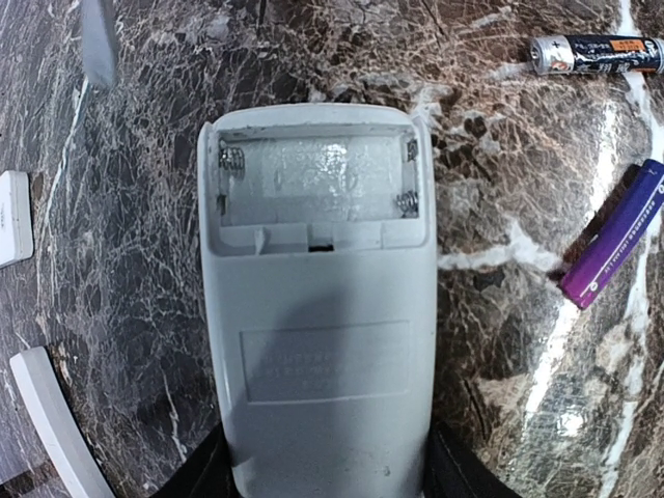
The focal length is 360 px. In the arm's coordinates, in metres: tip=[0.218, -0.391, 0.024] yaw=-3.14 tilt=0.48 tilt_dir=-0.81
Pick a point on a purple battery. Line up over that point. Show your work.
Purple battery: at (617, 233)
Where the gripper would land: (331, 438)
Offset right in the picture ≈ 0.073 m
Offset up in the picture ≈ 0.059 m
Picture right, in the arm's axes = (cos(yaw), sin(yaw)) = (cos(-3.14), sin(-3.14)) = (-1.000, -0.002)
Picture up, in the arm's axes = (-sin(yaw), cos(yaw)) = (0.002, -1.000)
Move = offset right · picture right + offset up · picture up = 0.073 · (-1.000, -0.002) + 0.059 · (0.002, -1.000) = (-0.073, -0.059) m
Goal = tip + move = (0.218, -0.391) + (-0.073, -0.059) = (0.145, -0.450) m
Distance to move = √((-0.073)² + (-0.059)²) = 0.094 m
Lined up to begin with (within 0.02 m)? 0.094 ≥ 0.02, so no
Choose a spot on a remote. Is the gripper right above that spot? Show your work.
Remote: at (316, 311)
Where the gripper would land: (331, 438)
Offset right in the picture ≈ 0.002 m
Offset up in the picture ≈ 0.042 m
Picture right, in the arm's axes = (cos(yaw), sin(yaw)) = (cos(-3.14), sin(-3.14)) = (-1.000, -0.002)
Picture up, in the arm's axes = (-sin(yaw), cos(yaw)) = (0.002, -1.000)
Move = offset right · picture right + offset up · picture up = 0.002 · (-1.000, -0.002) + 0.042 · (0.002, -1.000) = (-0.002, -0.042) m
Goal = tip + move = (0.218, -0.391) + (-0.002, -0.042) = (0.216, -0.433) m
Distance to move = √((-0.002)² + (-0.042)²) = 0.042 m
Lined up (within 0.02 m)? 0.042 ≥ 0.02, so no
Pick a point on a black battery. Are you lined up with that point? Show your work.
Black battery: at (597, 54)
Where the gripper would land: (331, 438)
Offset right in the picture ≈ 0.072 m
Offset up in the picture ≈ 0.104 m
Picture right, in the arm's axes = (cos(yaw), sin(yaw)) = (cos(-3.14), sin(-3.14)) = (-1.000, -0.002)
Picture up, in the arm's axes = (-sin(yaw), cos(yaw)) = (0.002, -1.000)
Move = offset right · picture right + offset up · picture up = 0.072 · (-1.000, -0.002) + 0.104 · (0.002, -1.000) = (-0.072, -0.104) m
Goal = tip + move = (0.218, -0.391) + (-0.072, -0.104) = (0.146, -0.495) m
Distance to move = √((-0.072)² + (-0.104)²) = 0.126 m
Lined up (within 0.02 m)? 0.126 ≥ 0.02, so no
